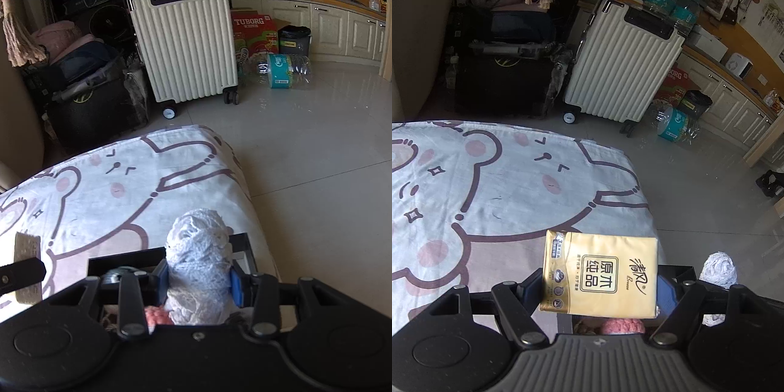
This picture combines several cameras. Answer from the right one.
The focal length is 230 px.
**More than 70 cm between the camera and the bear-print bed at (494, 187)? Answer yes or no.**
No

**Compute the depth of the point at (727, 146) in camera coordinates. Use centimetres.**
161.5

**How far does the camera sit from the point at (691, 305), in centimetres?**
7.3

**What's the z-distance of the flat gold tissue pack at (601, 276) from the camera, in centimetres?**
12.5

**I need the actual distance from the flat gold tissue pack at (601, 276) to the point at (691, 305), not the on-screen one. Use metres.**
0.062

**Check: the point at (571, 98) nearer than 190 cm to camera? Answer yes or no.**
Yes

